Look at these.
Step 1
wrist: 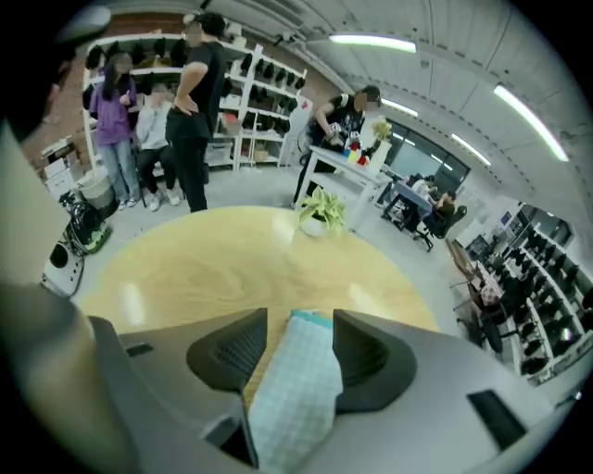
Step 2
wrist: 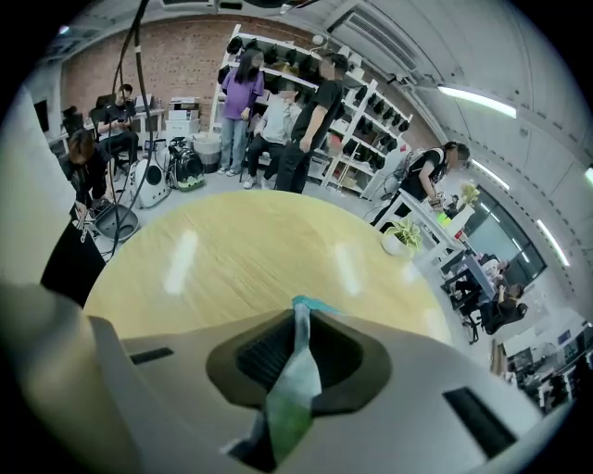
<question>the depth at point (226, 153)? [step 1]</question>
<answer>Along the camera's viewing axis, point (226, 153) is 1.8 metres out.</answer>
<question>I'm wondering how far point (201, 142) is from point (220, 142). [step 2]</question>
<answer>The 3D distance between point (220, 142) and point (201, 142) comes to 0.3 metres.</answer>
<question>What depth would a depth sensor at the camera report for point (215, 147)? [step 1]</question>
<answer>From where the picture was taken, point (215, 147) is about 1.6 metres away.</answer>
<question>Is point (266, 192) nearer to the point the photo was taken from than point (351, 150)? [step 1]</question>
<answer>no</answer>
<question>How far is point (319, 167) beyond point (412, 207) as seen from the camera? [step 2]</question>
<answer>Taking point (412, 207) as the reference, point (319, 167) is farther away by 1.4 metres.</answer>
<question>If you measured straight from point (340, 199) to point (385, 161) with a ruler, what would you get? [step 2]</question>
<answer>distance from point (340, 199) to point (385, 161) is roughly 1.3 metres</answer>
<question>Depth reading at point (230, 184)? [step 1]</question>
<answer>The camera sees point (230, 184) at a depth of 1.8 metres.</answer>
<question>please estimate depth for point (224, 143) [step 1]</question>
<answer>Point (224, 143) lies at roughly 1.7 metres from the camera.</answer>
